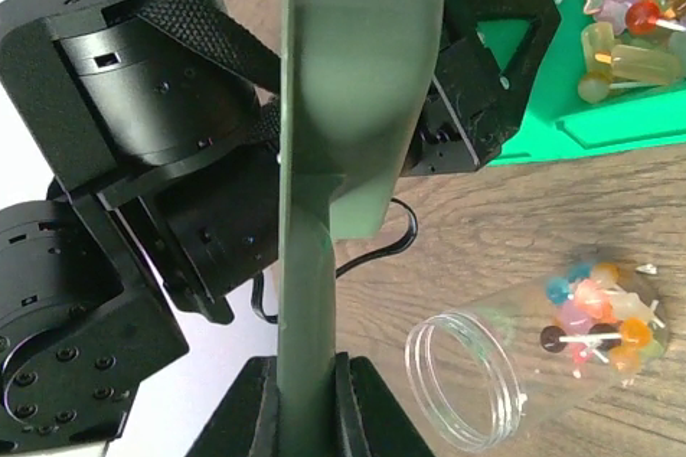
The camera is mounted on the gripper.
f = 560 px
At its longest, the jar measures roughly 0.135 m.
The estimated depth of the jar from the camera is 0.248 m.
